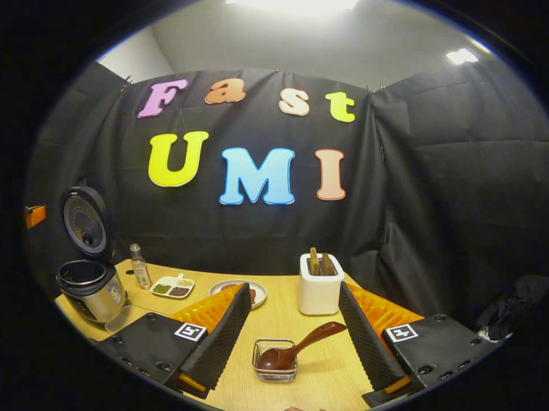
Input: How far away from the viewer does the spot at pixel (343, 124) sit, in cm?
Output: 102.7 centimetres
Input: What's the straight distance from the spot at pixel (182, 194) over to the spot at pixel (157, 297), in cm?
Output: 56.2 centimetres
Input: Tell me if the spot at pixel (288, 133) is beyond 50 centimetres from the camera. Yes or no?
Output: Yes
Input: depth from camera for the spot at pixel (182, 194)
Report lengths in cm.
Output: 84.0 centimetres
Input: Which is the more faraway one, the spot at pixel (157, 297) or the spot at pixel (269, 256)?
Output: The spot at pixel (269, 256)
